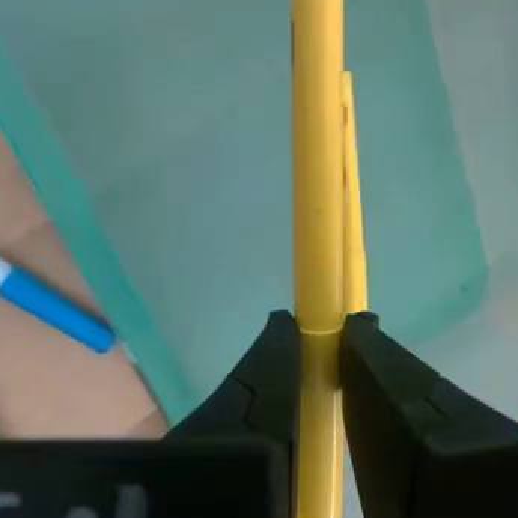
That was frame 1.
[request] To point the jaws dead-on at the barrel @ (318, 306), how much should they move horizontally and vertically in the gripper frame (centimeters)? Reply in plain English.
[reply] 0.1 centimeters right and 1.3 centimeters up, then it's aligned.
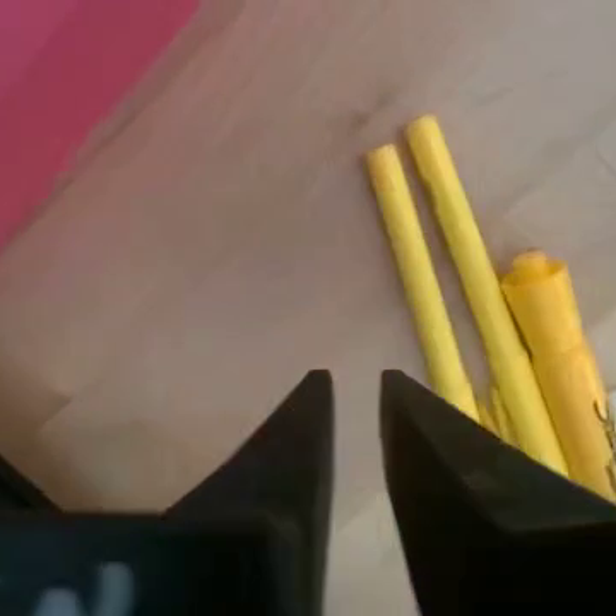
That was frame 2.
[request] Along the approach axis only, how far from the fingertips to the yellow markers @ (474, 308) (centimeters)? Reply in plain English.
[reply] Estimated 5.6 centimeters.
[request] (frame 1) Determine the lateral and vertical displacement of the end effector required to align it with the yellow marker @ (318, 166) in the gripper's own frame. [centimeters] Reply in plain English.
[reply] You'd go 0.0 centimeters right and 3.9 centimeters up.
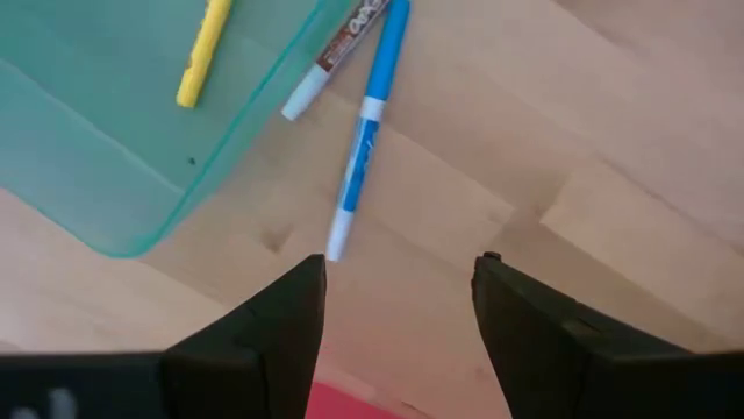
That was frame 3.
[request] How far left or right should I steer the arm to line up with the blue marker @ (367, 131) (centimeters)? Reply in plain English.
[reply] I'd say 1.3 centimeters left.
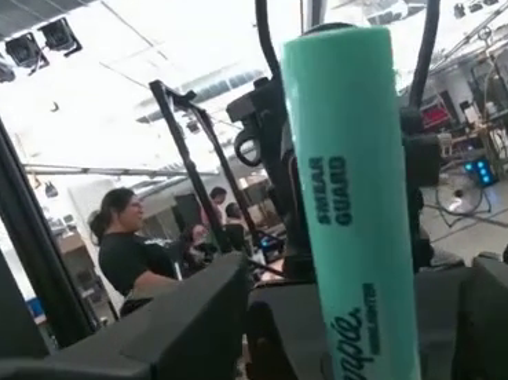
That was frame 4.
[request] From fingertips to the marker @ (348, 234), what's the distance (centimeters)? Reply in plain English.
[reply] Approximately 2.7 centimeters.
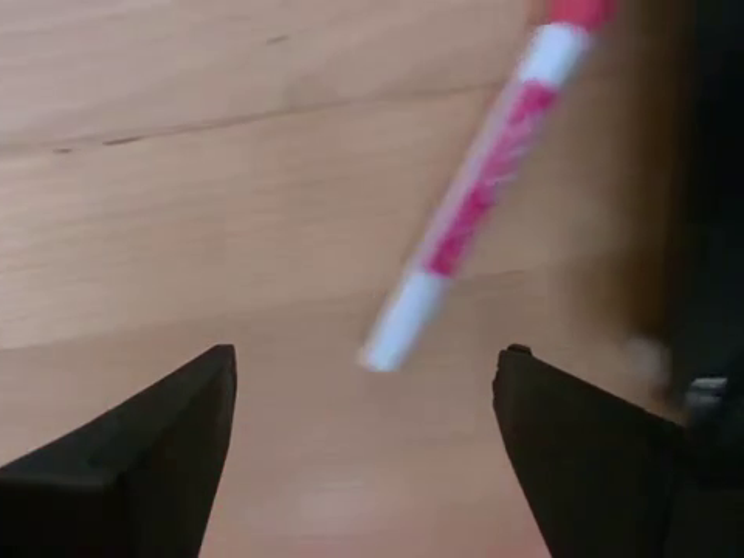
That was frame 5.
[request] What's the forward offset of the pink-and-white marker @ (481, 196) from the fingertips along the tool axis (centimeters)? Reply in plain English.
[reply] About 1.7 centimeters along the axis.
